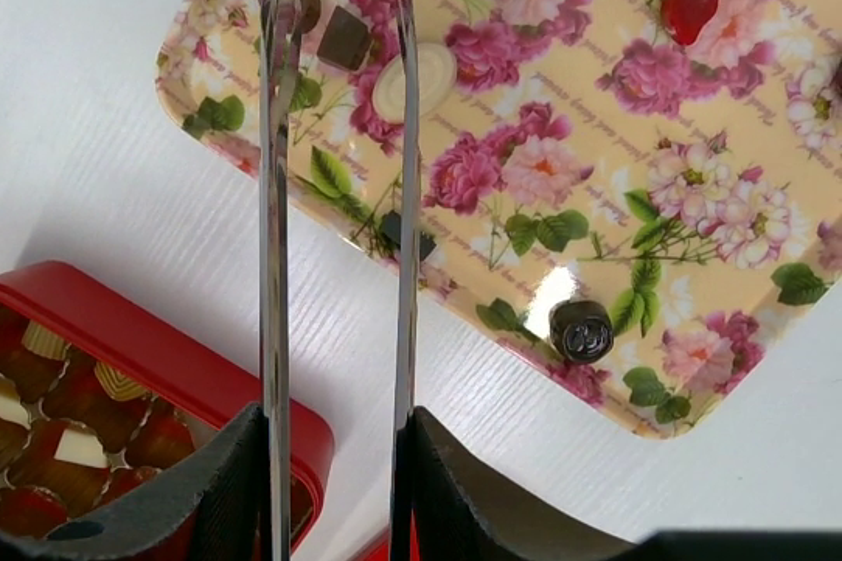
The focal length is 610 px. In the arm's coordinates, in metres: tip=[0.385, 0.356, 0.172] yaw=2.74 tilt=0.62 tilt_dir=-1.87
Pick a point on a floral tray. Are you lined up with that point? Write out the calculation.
Floral tray: at (636, 173)
Spot straight below the gripper: (364, 301)
Error right in the image ≈ 0.118 m
Error up in the image ≈ 0.060 m
Image right, in the arm's axes = (cos(yaw), sin(yaw)) = (cos(2.74), sin(2.74)) = (-0.920, 0.391)
Image up, in the arm's axes = (-sin(yaw), cos(yaw)) = (-0.391, -0.920)
Move = error right · image right + error up · image up = 0.118 · (-0.920, 0.391) + 0.060 · (-0.391, -0.920) = (-0.132, -0.009) m
Target = tip + move = (0.385, 0.356) + (-0.132, -0.009) = (0.253, 0.347) m
Length of the move = √((-0.132)² + (-0.009)²) = 0.132 m
Lined up (within 0.02 m)? 0.132 ≥ 0.02, so no
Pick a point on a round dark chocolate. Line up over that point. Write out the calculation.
Round dark chocolate: at (581, 331)
Spot straight below the gripper: (364, 301)
Error right in the image ≈ 0.100 m
Error up in the image ≈ -0.010 m
Image right, in the arm's axes = (cos(yaw), sin(yaw)) = (cos(2.74), sin(2.74)) = (-0.920, 0.391)
Image up, in the arm's axes = (-sin(yaw), cos(yaw)) = (-0.391, -0.920)
Move = error right · image right + error up · image up = 0.100 · (-0.920, 0.391) + (-0.010) · (-0.391, -0.920) = (-0.088, 0.048) m
Target = tip + move = (0.385, 0.356) + (-0.088, 0.048) = (0.297, 0.404) m
Length of the move = √((-0.088)² + 0.048²) = 0.100 m
Lined up already (within 0.02 m)? 0.100 ≥ 0.02, so no
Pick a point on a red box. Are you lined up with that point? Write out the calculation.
Red box: at (180, 378)
Spot straight below the gripper: (364, 301)
Error right in the image ≈ -0.078 m
Error up in the image ≈ -0.029 m
Image right, in the arm's axes = (cos(yaw), sin(yaw)) = (cos(2.74), sin(2.74)) = (-0.920, 0.391)
Image up, in the arm's axes = (-sin(yaw), cos(yaw)) = (-0.391, -0.920)
Move = error right · image right + error up · image up = -0.078 · (-0.920, 0.391) + (-0.029) · (-0.391, -0.920) = (0.083, -0.004) m
Target = tip + move = (0.385, 0.356) + (0.083, -0.004) = (0.468, 0.352) m
Length of the move = √(0.083² + (-0.004)²) = 0.083 m
Lined up (within 0.02 m)? 0.083 ≥ 0.02, so no
